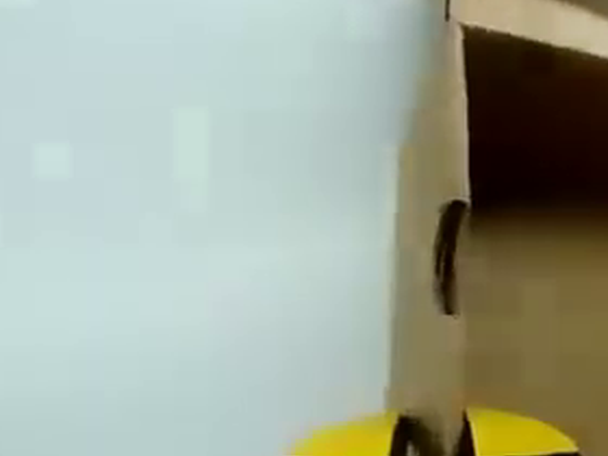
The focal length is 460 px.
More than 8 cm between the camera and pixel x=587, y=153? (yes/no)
yes
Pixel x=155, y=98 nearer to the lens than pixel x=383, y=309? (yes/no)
no
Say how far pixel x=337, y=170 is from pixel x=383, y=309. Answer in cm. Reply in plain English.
distance from pixel x=337, y=170 to pixel x=383, y=309 is roughly 6.7 cm
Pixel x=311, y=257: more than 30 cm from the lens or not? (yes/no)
no
